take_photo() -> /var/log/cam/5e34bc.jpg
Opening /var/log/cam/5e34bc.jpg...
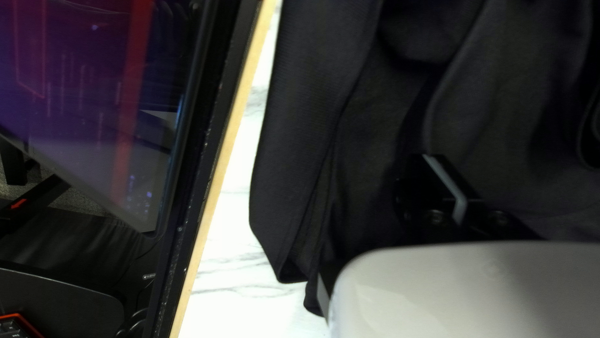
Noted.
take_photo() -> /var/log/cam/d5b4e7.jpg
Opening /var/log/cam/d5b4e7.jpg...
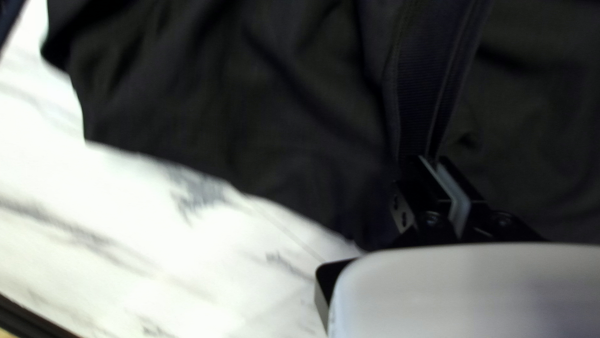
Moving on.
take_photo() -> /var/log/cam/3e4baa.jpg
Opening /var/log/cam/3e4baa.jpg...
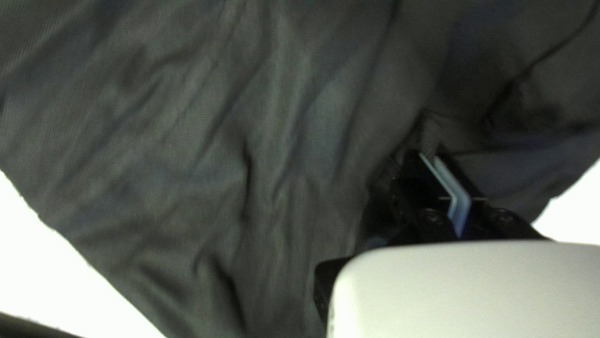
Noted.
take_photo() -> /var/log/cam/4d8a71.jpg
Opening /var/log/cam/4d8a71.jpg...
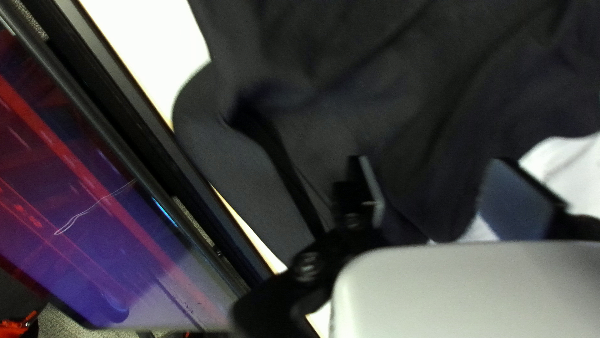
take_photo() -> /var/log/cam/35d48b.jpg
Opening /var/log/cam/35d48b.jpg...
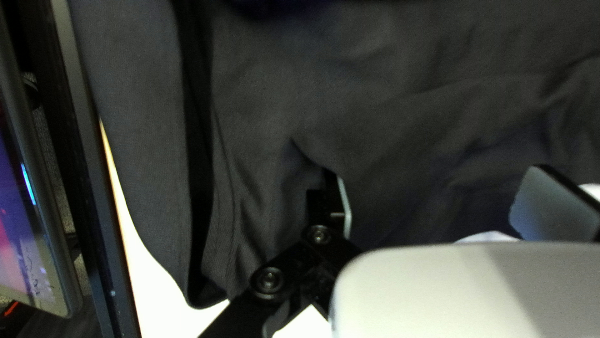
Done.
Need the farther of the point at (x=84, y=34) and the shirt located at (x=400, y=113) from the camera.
the shirt located at (x=400, y=113)
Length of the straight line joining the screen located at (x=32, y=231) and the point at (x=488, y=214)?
25.8 cm
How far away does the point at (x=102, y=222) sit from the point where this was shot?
17.7 cm
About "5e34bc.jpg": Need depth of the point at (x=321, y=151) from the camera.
15.7 cm
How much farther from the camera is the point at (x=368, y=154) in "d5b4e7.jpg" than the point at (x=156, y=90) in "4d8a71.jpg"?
4.1 cm
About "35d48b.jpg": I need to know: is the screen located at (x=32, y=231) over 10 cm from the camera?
yes
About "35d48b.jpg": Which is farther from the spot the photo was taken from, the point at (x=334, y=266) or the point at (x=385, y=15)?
the point at (x=385, y=15)
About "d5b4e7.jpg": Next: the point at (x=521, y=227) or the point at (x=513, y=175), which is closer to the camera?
the point at (x=521, y=227)
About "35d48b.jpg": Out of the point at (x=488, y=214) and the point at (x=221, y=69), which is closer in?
the point at (x=221, y=69)
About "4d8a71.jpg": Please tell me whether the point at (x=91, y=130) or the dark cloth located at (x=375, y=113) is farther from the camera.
the dark cloth located at (x=375, y=113)
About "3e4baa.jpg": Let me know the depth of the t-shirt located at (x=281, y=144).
16.5 cm
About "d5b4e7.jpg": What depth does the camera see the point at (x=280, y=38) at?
19.5 cm
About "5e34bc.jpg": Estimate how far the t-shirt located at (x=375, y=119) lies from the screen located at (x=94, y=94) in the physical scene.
15.3 cm
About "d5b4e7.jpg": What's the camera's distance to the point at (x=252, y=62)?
21.0 cm
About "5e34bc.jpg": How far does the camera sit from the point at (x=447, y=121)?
17.1 cm
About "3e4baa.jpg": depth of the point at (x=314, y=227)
18.8 cm
